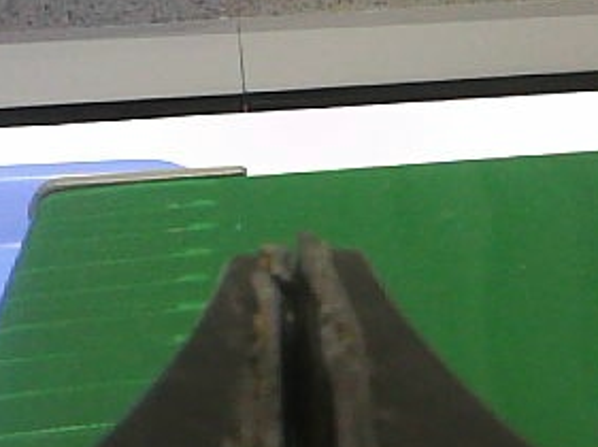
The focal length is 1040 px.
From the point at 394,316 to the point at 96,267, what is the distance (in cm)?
25.6

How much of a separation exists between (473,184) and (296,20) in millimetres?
219

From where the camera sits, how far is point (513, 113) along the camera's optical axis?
547 mm

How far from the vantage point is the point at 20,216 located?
18.47 inches

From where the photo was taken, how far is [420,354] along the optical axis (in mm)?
88

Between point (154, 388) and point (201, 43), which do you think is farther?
point (201, 43)

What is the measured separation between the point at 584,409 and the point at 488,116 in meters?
0.294

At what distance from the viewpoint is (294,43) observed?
1.849ft

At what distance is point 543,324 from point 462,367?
0.098ft

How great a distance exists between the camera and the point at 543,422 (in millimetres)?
270

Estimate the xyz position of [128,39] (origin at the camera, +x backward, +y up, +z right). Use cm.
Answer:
(-56.3, 10.0, -9.3)

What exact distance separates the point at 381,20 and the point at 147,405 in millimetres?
493

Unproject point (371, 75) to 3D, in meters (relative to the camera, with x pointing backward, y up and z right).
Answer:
(-0.578, 0.082, 0.041)

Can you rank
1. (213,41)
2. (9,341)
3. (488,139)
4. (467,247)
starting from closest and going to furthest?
(9,341), (467,247), (488,139), (213,41)

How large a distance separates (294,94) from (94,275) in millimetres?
270

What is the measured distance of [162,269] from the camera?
0.337 metres

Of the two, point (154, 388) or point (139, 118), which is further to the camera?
point (139, 118)

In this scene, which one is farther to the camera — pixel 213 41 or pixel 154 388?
pixel 213 41

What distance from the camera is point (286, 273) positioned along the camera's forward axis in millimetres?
111

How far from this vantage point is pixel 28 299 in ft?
1.079

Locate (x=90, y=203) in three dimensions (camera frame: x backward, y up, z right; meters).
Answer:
(-0.372, 0.007, -0.074)

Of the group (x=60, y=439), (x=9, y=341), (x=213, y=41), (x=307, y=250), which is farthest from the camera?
(x=213, y=41)

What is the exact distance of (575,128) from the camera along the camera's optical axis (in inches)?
20.75
